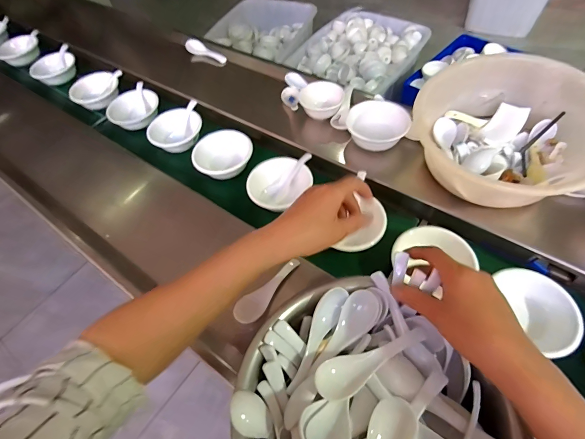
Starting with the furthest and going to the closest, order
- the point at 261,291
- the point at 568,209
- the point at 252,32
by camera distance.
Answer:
the point at 252,32, the point at 568,209, the point at 261,291

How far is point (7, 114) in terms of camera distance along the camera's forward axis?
1.181m

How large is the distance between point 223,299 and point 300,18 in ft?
7.064

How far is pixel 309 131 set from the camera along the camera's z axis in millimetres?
673

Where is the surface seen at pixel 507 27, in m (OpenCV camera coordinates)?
(1.423, -1.269, 2.147)

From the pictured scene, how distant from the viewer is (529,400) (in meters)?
0.230

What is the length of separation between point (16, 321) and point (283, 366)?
1.632 m

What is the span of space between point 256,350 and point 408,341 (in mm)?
152

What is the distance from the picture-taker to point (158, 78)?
161.6 cm

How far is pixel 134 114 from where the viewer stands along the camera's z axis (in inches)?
30.13

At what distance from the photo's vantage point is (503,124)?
1.767 ft

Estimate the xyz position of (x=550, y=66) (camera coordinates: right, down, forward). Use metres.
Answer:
(0.404, -0.240, 0.508)

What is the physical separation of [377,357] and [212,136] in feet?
1.672

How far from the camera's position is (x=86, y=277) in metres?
1.550

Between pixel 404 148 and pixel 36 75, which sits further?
pixel 36 75

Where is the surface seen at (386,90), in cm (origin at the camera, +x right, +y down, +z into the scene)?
(44.4, -60.7, 153.3)

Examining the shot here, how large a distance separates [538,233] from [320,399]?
0.490m

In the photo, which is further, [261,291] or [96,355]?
[261,291]

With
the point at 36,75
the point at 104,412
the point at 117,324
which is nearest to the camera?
the point at 104,412

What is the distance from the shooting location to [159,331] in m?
0.294

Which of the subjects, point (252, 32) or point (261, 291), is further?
point (252, 32)

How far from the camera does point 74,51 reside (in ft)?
2.981

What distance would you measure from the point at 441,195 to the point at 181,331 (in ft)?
1.559
